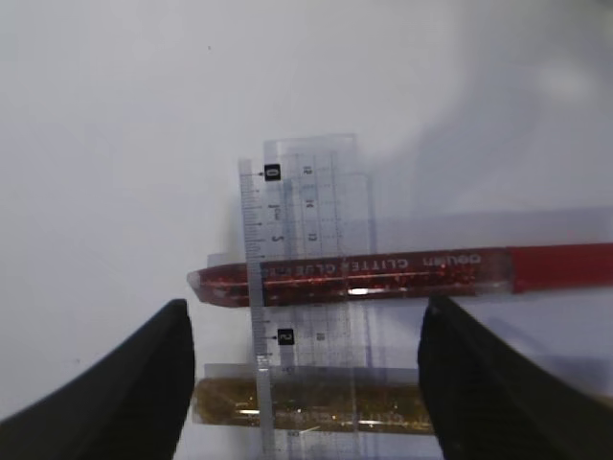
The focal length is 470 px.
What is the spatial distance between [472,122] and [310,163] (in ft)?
0.168

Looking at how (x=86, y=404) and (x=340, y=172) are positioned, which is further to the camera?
(x=340, y=172)

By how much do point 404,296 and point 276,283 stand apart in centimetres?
3.9

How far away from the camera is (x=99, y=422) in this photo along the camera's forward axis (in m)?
0.068

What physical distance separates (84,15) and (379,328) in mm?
146

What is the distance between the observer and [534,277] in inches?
5.37

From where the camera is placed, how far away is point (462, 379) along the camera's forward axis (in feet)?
0.305

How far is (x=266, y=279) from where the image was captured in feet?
0.479

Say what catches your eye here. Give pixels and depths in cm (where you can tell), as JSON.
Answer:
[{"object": "clear plastic ruler", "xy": [306, 288]}, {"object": "red glitter-glue pen", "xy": [402, 273], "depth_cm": 14.1}]

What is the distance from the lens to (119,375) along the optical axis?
81 millimetres

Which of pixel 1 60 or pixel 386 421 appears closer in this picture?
pixel 386 421

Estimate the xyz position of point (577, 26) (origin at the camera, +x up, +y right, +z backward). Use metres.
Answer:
(0.054, 0.078, -0.138)

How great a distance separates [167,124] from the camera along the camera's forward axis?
0.528 feet

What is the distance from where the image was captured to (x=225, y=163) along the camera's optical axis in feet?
0.520

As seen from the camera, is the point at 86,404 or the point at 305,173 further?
the point at 305,173

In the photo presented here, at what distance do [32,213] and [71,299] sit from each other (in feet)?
0.113

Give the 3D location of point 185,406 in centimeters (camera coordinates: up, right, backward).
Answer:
(-4.5, -2.9, -11.0)

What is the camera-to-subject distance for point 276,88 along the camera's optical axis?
0.154m
